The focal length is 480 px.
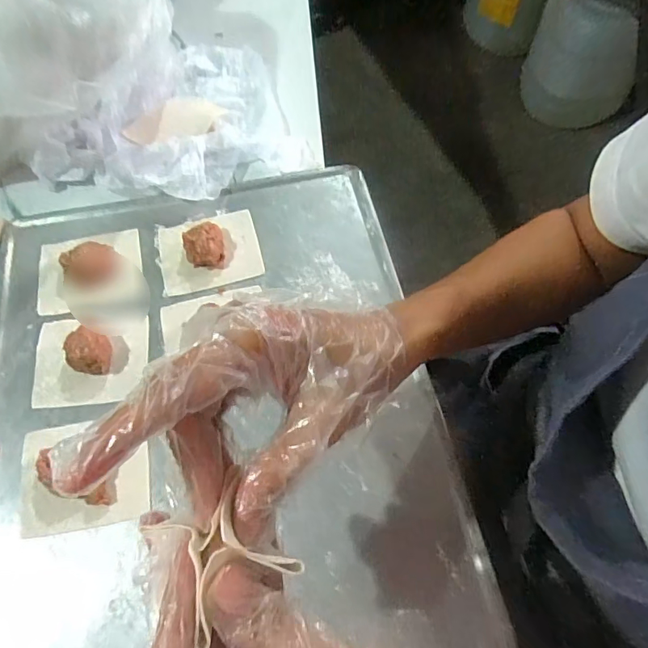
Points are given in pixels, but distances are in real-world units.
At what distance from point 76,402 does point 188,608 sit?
23.9 cm

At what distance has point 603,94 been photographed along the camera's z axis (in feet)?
4.523

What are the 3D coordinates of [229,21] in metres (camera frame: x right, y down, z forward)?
(-0.117, -0.375, 0.596)

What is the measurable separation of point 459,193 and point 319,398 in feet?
4.697

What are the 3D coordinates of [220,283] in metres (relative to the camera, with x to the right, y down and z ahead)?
(-0.088, -0.035, 0.409)

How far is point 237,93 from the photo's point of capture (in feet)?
1.700

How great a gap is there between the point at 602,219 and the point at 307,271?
22.3cm

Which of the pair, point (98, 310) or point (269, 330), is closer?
point (269, 330)

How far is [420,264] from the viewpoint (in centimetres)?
146.2

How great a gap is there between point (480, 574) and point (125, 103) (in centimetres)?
50.4

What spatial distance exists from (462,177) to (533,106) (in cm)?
27.0

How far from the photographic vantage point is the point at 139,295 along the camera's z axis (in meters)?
0.402

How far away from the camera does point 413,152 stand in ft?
4.896

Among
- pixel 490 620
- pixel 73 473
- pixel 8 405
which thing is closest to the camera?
pixel 73 473

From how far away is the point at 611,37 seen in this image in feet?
4.159

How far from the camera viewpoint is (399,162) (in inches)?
59.90

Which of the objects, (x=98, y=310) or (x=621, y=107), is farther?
(x=621, y=107)

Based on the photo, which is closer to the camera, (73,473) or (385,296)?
(73,473)

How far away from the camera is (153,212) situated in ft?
1.452

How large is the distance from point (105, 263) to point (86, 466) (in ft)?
0.969

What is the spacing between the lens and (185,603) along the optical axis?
16.9 centimetres

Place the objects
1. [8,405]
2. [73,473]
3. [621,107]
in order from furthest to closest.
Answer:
[621,107] → [8,405] → [73,473]

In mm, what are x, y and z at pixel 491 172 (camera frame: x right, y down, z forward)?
(515, -465, 1476)
